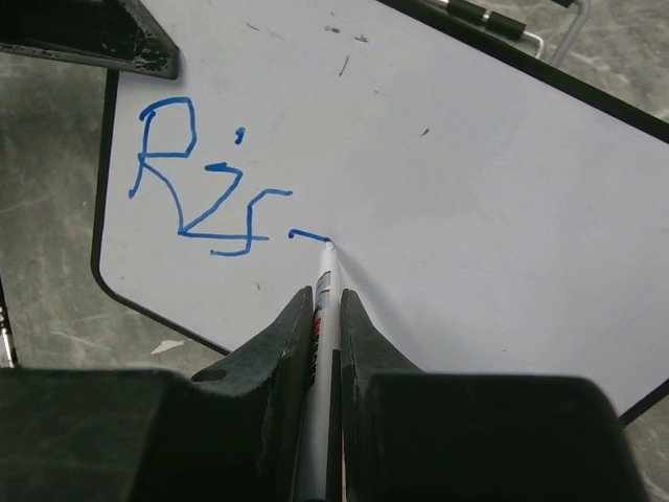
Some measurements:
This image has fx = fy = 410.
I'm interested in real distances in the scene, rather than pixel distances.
Distance of the spot at [394, 256] relative to the spot at [254, 90]? Answer: Around 3.7in.
does the spot at [524, 485] sit closer to the lens than the spot at [391, 52] does
(Y/N) Answer: Y.
What is the depth value of the spot at [394, 256]? Answer: Around 7.5in.
How do the spot at [203, 303] and the spot at [254, 90] compare, which is closer to the camera? Answer: The spot at [254, 90].
Report the point-to-point distance between the spot at [524, 485] and the spot at [168, 226]. Answer: Around 8.4in.
How far from the camera would you say the spot at [99, 185] is? Answer: Around 8.3in.
